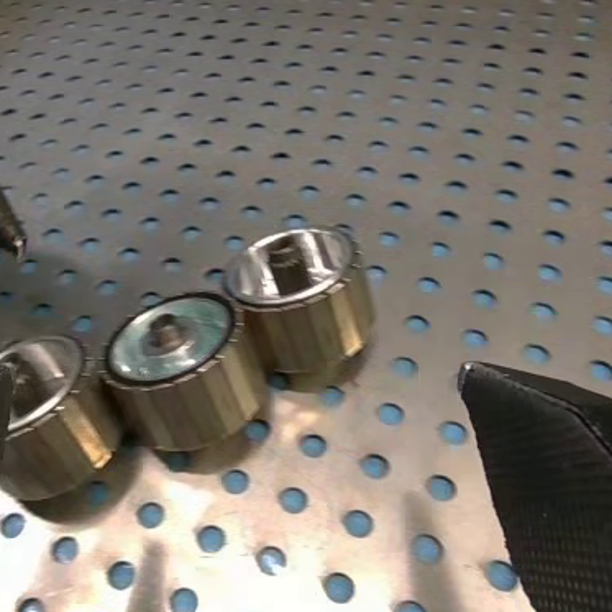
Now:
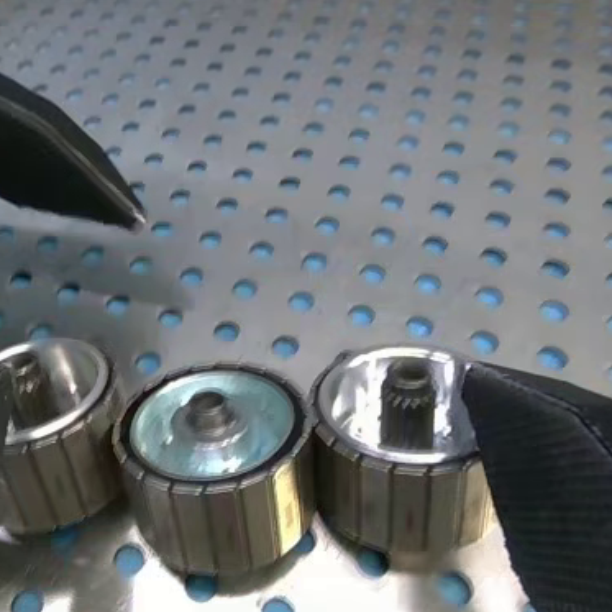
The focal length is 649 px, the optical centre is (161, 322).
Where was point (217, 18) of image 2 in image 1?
[234, 13]
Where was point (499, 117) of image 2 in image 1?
[476, 98]
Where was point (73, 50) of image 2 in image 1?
[103, 44]
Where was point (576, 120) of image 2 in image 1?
[546, 100]
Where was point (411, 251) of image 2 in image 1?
[378, 214]
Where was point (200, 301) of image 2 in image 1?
[195, 254]
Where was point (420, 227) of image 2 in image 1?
[390, 193]
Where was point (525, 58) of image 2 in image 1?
[510, 44]
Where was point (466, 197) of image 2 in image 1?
[434, 168]
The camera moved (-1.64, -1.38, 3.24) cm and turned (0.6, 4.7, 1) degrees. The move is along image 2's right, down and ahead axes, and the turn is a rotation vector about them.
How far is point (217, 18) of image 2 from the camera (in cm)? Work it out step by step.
Same point in image 1: (234, 13)
Lens distortion: small
Corrected for the turn = (234, 13) rotated by (-0.6, -4.7, -1) degrees = (175, 22)
Shift in x = 175 - 217 = -42 px
Pixels from centre = 175 - 161 = 14 px
Depth = (focal length * move right - pixels from centre * move ahead) / shift = (649 * (-1.64) - 14 * 3.24) / (-42) = (-1064.36 - 45.36) / (-42) = -1109.72 / (-42) = 26.4 cm
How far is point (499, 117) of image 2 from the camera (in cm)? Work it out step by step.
Same point in image 1: (476, 98)
Lens distortion: small
Corrected for the turn = (476, 98) rotated by (-0.6, -4.7, -1) degrees = (408, 108)
Shift in x = 408 - 499 = -91 px
Pixels from centre = 408 - 161 = 247 px
Depth = (focal length * move right - pixels from centre * move ahead) / shift = (649 * (-1.64) - 247 * 3.24) / (-91) = (-1064.36 - 800.28) / (-91) = -1864.64 / (-91) = 20.5 cm
